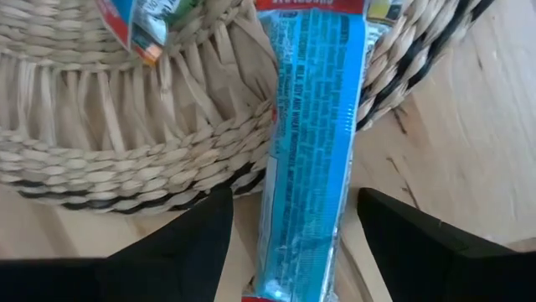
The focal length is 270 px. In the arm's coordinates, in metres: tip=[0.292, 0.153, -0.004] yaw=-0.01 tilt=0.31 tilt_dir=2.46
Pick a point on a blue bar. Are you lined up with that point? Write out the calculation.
Blue bar: at (310, 151)
Spot straight below the gripper: (298, 197)
Error right in the picture ≈ 0.006 m
Error up in the picture ≈ 0.023 m
Picture right, in the arm's axes = (cos(yaw), sin(yaw)) = (cos(-0.01), sin(-0.01)) = (1.000, -0.010)
Picture up, in the arm's axes = (-sin(yaw), cos(yaw)) = (0.010, 1.000)
Move = error right × picture right + error up × picture up = 0.006 × (1.000, -0.010) + 0.023 × (0.010, 1.000) = (0.006, 0.023) m
New position = tip + move = (0.292, 0.153) + (0.006, 0.023) = (0.298, 0.176) m
Length of the move = √(0.006² + 0.023²) = 0.024 m
Lined up (within 0.02 m)? 0.024 ≥ 0.02, so no
